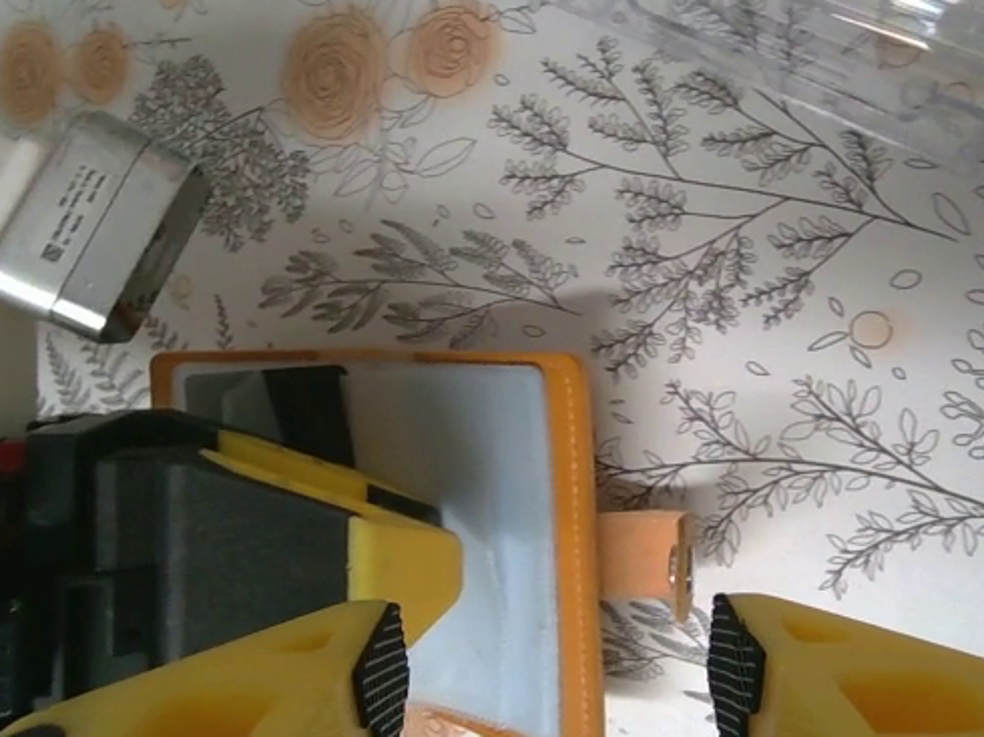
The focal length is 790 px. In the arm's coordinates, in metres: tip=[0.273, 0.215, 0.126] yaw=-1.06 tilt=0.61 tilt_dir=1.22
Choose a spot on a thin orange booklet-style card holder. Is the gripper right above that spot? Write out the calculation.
Thin orange booklet-style card holder: pixel (509, 410)
Going straight down, the gripper lands at: (740, 480)
Error right in the image ≈ -0.052 m
Error up in the image ≈ 0.019 m
Image right, in the arm's axes = (cos(yaw), sin(yaw)) = (cos(-1.06), sin(-1.06)) = (0.489, -0.872)
Image up, in the arm's axes = (-sin(yaw), cos(yaw)) = (0.872, 0.489)
Move = error right * image right + error up * image up = -0.052 * (0.489, -0.872) + 0.019 * (0.872, 0.489) = (-0.009, 0.055) m
Target = tip + move = (0.273, 0.215) + (-0.009, 0.055) = (0.264, 0.270) m
Length of the move = sqrt((-0.009)^2 + 0.055^2) = 0.056 m
Lined up (within 0.02 m)? 0.056 >= 0.02, so no
